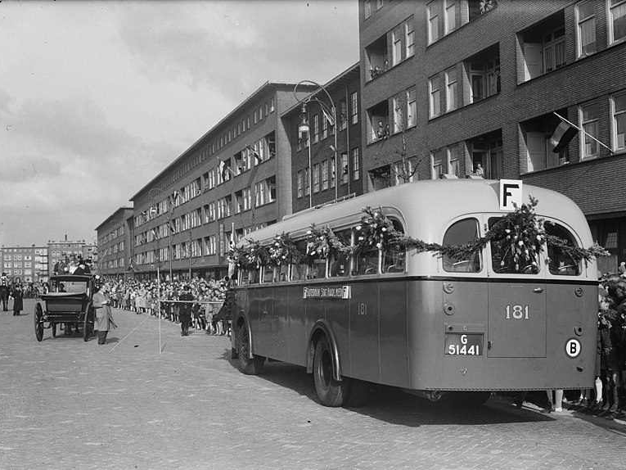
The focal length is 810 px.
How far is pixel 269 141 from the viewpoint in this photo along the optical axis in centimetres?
5784

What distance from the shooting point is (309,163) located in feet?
155

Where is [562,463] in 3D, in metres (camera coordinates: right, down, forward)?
(2.48, 2.26, 8.01)

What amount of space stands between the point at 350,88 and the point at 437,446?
35.9 meters

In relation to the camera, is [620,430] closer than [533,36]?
Yes

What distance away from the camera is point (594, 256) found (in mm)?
10118

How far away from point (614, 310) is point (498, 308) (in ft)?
6.90

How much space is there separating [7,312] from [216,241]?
2008 cm

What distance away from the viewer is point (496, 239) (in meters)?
9.76

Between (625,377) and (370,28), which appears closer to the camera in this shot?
(625,377)

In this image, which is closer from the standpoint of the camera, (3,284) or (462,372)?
(462,372)

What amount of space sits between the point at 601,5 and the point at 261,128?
39189 millimetres

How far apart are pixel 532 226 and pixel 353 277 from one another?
2715 mm

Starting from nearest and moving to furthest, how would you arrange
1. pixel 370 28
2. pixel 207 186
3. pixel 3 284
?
pixel 370 28, pixel 3 284, pixel 207 186

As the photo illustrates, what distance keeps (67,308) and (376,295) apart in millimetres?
18924

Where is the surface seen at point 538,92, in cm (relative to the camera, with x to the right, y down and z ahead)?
(697, -442, 2502)

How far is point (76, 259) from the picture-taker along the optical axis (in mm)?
40033

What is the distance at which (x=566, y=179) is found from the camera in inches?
935

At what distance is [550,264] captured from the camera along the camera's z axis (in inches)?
390

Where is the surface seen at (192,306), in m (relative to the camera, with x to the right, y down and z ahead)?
(-4.88, 2.91, 32.74)

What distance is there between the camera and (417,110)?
108 ft

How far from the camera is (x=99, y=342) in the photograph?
2517cm

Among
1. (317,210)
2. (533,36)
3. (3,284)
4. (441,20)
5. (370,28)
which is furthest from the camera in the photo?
(3,284)
